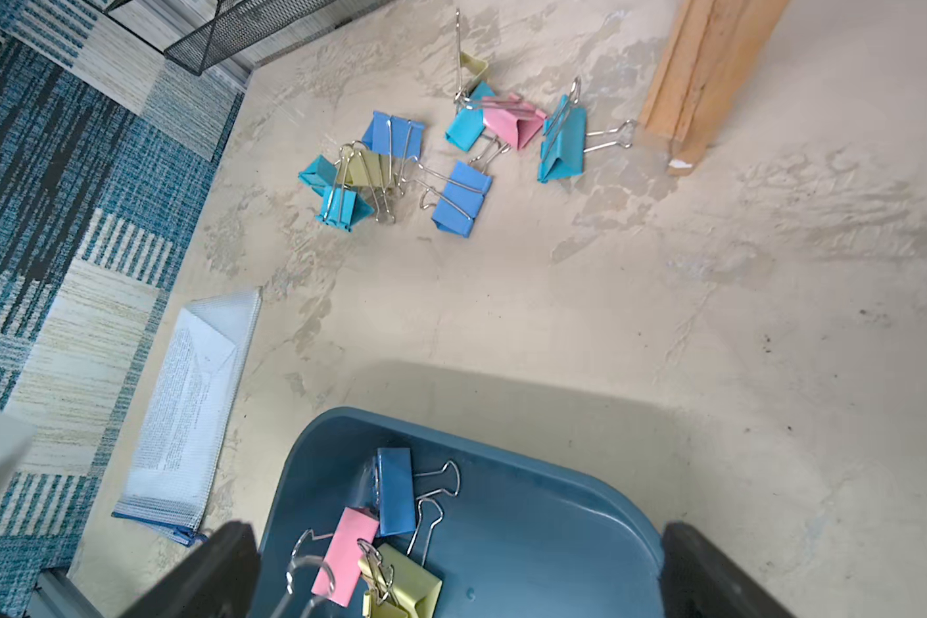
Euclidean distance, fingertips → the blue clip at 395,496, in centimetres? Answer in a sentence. From the end effector fingertips to the blue clip at 395,496 it is 22.1 centimetres.
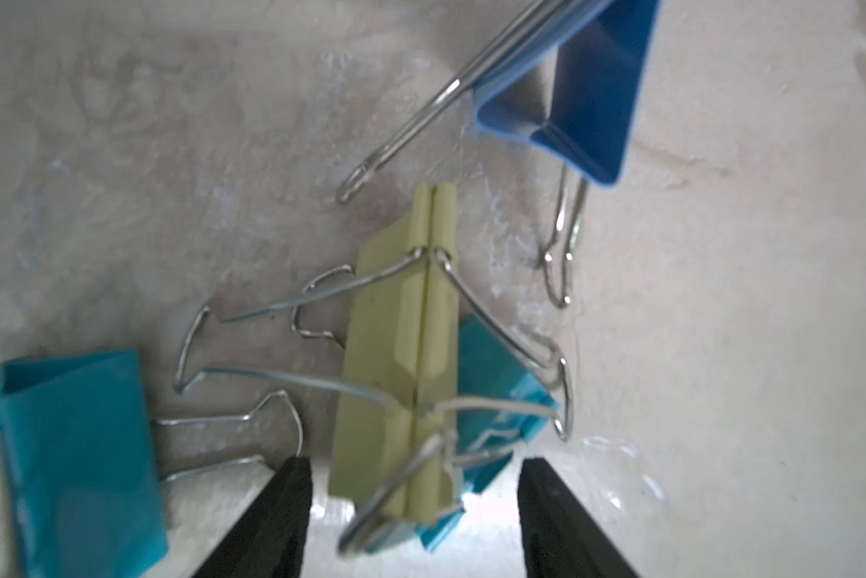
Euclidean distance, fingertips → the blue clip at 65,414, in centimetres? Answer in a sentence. From the end effector fingertips to the blue clip at 65,414 it is 7.8 centimetres.
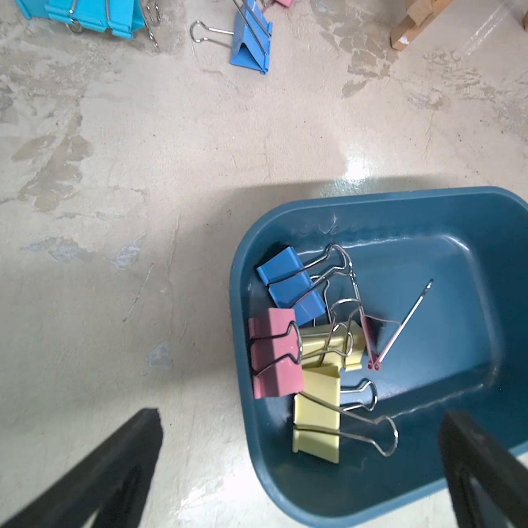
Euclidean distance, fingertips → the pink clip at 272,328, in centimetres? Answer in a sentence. From the end effector fingertips to the pink clip at 272,328 it is 9.1 centimetres.
